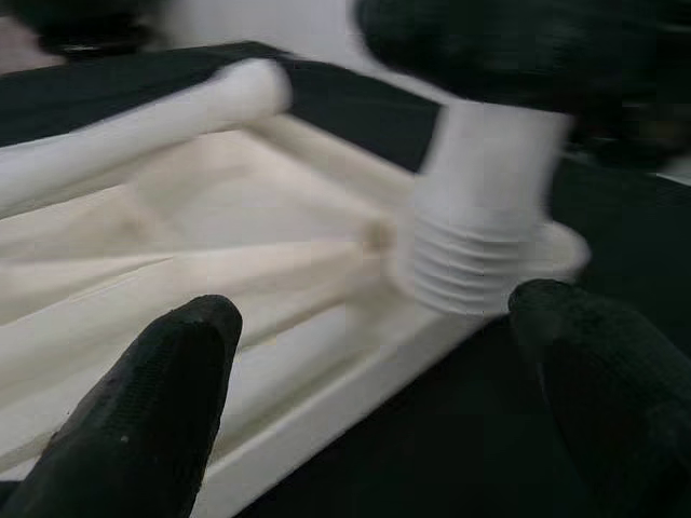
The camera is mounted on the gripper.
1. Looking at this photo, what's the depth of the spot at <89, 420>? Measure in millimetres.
I'd say 60 mm.
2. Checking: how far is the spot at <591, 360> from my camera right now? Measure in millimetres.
Estimated at 70 mm.
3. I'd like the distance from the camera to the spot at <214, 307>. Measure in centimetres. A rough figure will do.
Somewhere near 9 cm.
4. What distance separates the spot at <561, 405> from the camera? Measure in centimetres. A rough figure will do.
About 8 cm from the camera.
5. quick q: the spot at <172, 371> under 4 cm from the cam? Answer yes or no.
no
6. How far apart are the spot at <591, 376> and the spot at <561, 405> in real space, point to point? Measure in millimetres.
My estimate is 11 mm.
